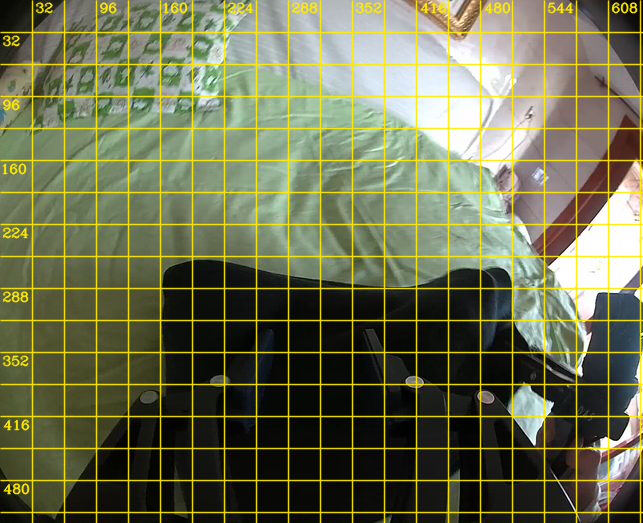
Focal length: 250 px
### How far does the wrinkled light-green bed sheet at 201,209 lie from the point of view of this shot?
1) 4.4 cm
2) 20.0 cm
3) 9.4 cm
2)

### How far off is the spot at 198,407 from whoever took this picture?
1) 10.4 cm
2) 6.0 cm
2)

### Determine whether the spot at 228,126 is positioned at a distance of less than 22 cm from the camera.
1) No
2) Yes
1)

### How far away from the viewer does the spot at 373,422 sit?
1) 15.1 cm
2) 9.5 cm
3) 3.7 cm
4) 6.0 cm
2)

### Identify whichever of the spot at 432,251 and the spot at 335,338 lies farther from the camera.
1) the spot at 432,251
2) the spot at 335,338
1)

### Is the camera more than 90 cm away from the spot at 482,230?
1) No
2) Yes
1)

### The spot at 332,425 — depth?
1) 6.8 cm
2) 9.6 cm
2)

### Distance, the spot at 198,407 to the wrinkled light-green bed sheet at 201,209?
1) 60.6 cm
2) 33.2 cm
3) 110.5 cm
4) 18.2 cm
4)

